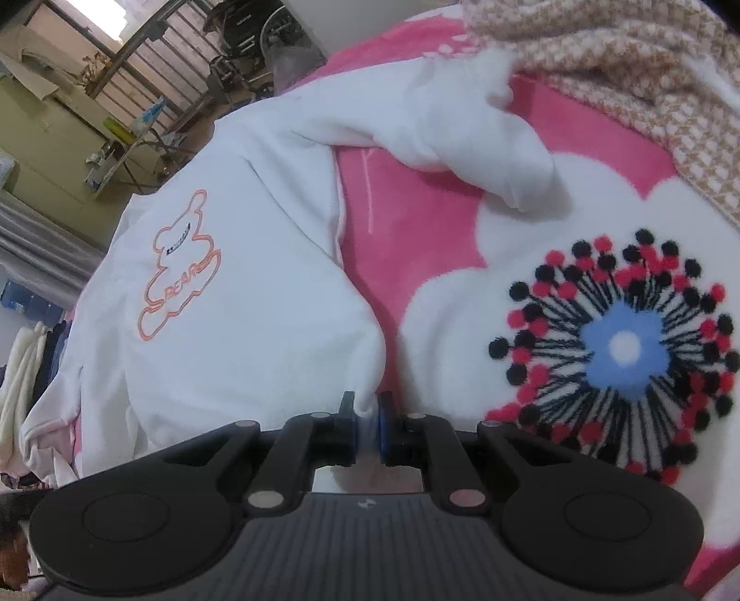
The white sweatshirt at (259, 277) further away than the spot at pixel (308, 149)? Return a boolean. false
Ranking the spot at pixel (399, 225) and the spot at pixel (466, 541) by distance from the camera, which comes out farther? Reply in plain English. The spot at pixel (399, 225).
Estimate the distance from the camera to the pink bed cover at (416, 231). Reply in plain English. The camera is 20.4 cm from the pink bed cover at (416, 231).
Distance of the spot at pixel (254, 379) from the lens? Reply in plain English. Around 18.5 cm.
